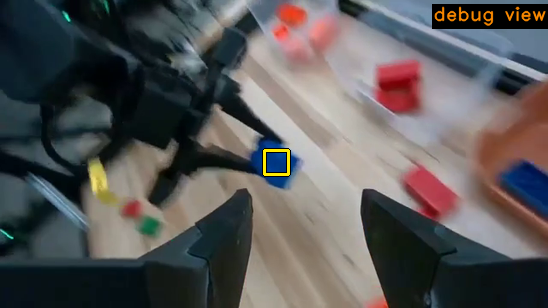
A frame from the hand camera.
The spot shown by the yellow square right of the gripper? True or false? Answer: false
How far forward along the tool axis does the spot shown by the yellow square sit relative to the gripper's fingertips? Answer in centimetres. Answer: 13.1 cm
